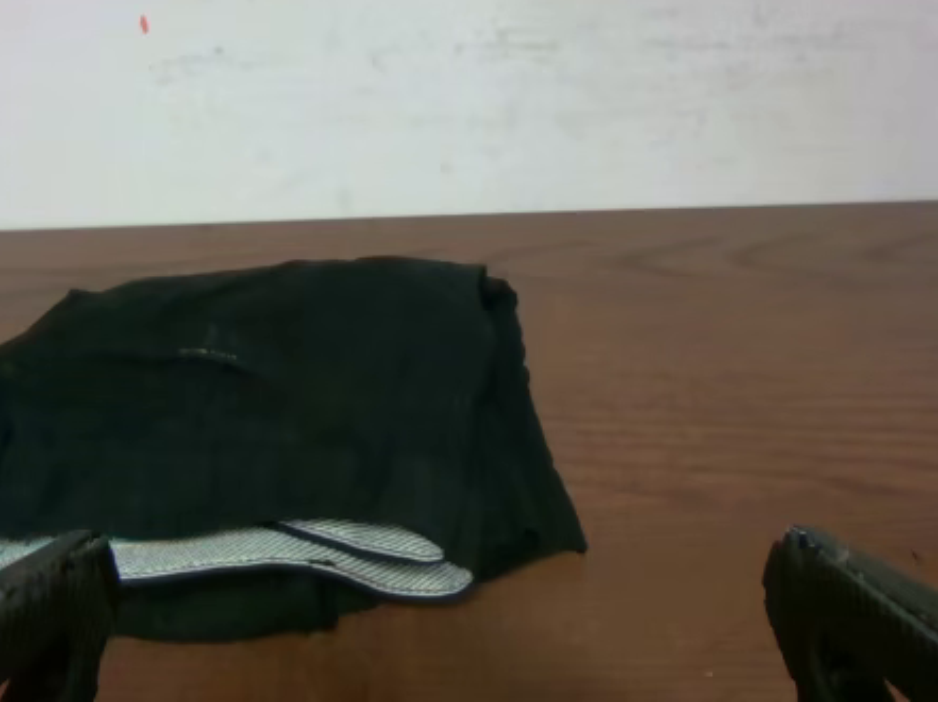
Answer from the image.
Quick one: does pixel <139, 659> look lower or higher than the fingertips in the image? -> Lower.
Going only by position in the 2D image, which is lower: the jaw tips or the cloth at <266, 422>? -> The jaw tips.
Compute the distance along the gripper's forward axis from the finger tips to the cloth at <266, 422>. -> Roughly 171mm.
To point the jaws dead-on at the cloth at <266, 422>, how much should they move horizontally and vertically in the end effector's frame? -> Left: 75mm, then down: 94mm.
